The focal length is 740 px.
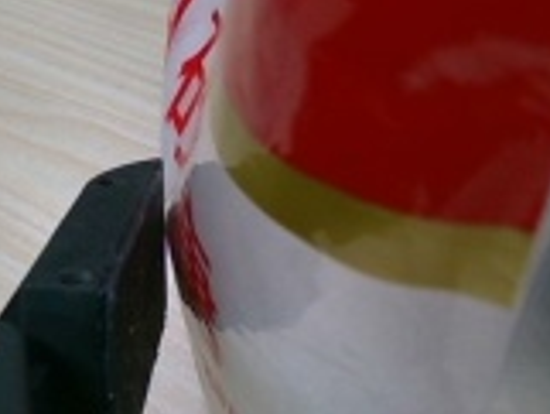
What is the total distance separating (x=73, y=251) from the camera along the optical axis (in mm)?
82

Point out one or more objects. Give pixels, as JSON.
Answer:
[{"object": "pouch", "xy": [397, 104]}]

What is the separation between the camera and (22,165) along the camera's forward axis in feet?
0.83

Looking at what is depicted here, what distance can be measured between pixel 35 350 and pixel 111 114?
0.20 metres

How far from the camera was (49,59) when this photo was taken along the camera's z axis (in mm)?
293

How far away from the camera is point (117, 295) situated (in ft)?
0.26

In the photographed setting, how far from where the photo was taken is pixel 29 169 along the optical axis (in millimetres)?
251

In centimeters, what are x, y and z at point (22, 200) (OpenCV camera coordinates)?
(-8.3, -0.2, 24.1)

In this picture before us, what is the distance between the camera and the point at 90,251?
0.269 feet

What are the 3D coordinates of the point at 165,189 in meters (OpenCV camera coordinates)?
(-0.014, -0.002, 0.092)

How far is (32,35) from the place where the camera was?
305 mm

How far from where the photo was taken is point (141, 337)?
0.09m
